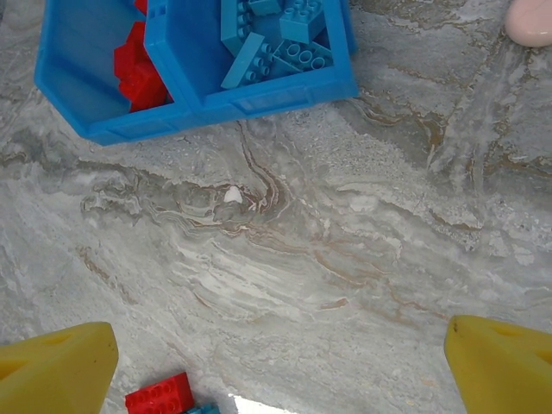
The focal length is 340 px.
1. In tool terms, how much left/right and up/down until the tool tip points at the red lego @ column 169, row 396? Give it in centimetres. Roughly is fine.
left: 10, then down: 22
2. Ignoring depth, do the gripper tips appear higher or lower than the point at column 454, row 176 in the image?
lower
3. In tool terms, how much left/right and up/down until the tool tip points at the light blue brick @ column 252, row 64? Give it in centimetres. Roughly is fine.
left: 2, then up: 6
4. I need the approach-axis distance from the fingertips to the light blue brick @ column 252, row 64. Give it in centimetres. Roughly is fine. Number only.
30
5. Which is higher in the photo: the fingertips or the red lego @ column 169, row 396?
the fingertips
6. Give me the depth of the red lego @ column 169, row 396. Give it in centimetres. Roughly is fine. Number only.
32
